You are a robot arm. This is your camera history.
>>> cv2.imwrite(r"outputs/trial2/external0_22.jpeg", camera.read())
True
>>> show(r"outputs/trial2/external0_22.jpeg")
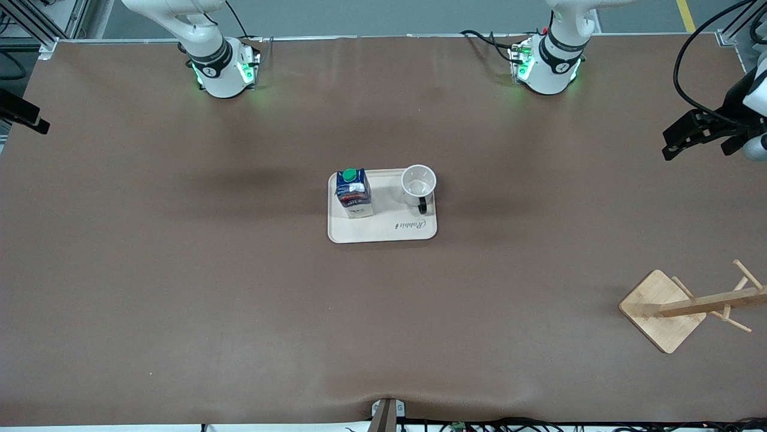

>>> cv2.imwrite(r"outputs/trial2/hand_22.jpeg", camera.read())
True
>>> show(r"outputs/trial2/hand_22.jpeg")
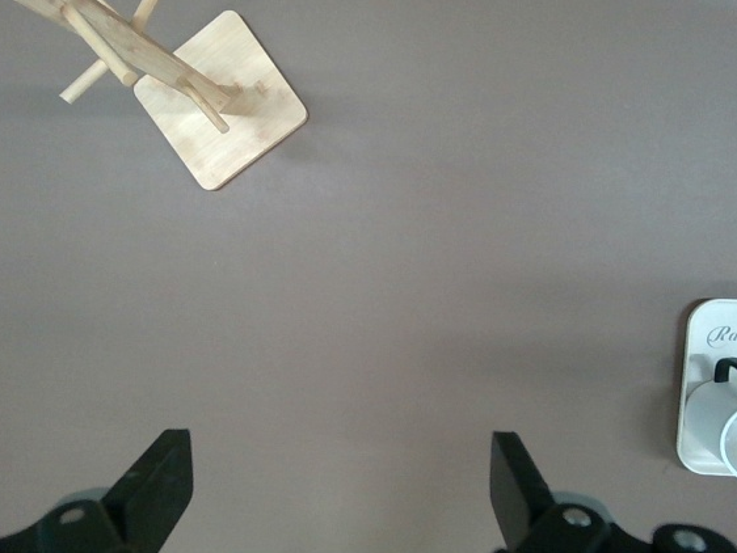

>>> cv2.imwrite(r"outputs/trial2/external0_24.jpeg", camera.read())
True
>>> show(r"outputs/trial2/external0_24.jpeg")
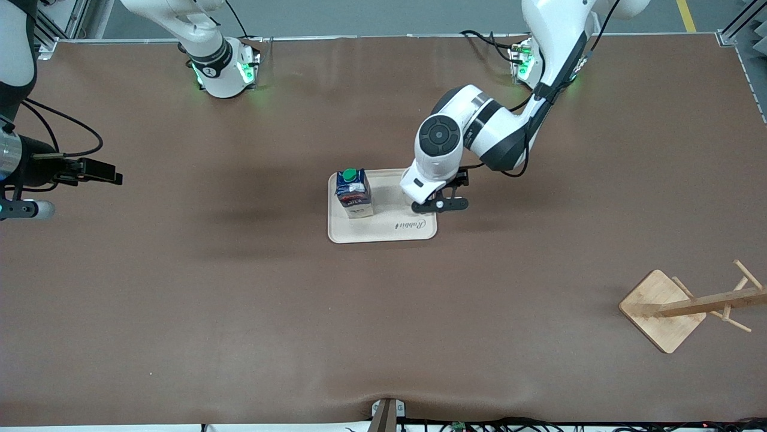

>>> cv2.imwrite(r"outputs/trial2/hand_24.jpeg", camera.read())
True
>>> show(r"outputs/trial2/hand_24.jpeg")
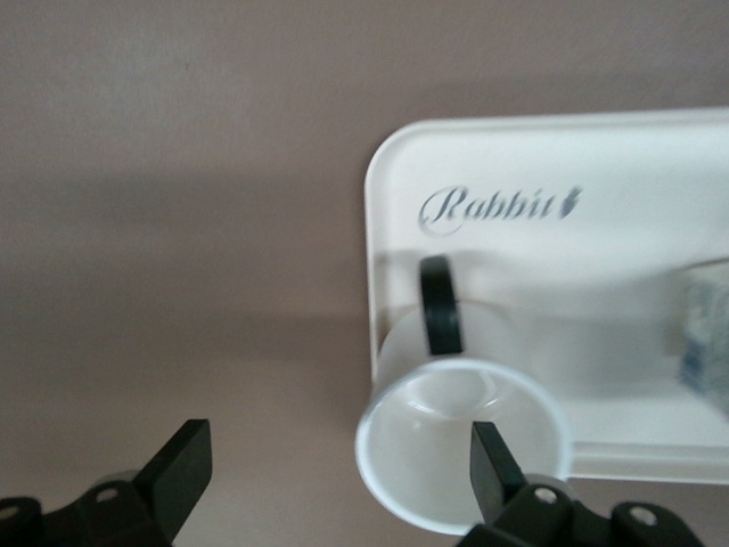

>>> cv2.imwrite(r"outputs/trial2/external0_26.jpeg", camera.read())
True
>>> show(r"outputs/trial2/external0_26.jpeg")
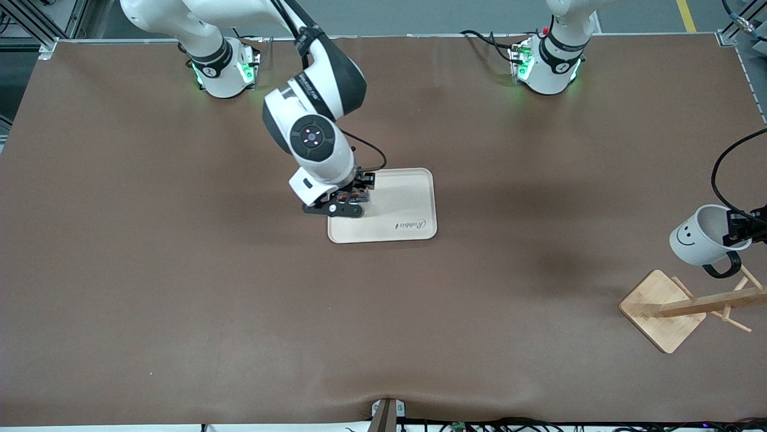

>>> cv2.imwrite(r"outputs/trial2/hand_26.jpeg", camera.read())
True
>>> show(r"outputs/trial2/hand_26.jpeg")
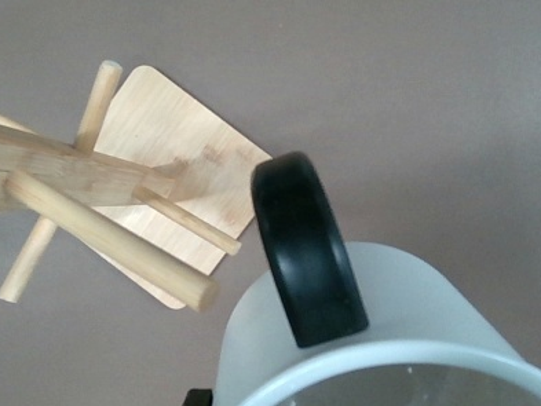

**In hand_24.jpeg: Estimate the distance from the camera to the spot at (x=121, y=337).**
12.0 in

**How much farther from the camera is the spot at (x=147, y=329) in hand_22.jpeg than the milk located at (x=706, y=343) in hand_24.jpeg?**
17.4 in

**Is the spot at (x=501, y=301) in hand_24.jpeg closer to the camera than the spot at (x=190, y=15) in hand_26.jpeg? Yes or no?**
Yes

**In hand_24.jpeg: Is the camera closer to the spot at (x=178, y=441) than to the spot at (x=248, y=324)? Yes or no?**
Yes

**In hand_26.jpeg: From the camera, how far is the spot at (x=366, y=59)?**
19.0 in

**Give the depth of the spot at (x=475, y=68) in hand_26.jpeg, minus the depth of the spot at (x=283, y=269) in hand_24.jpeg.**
8.1 in

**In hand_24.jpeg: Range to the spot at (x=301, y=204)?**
10.3 in

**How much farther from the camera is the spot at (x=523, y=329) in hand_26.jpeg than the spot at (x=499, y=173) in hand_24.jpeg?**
9.5 in

